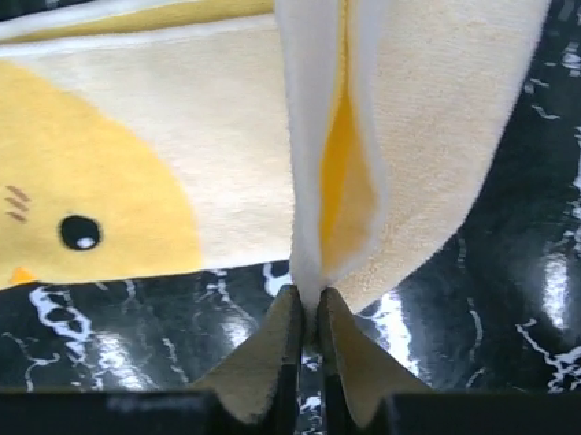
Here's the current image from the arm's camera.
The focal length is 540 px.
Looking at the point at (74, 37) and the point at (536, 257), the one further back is the point at (536, 257).
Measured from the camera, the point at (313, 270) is 14.6 cm away.
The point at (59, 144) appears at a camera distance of 24.0 cm.
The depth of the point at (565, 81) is 22.7 cm.
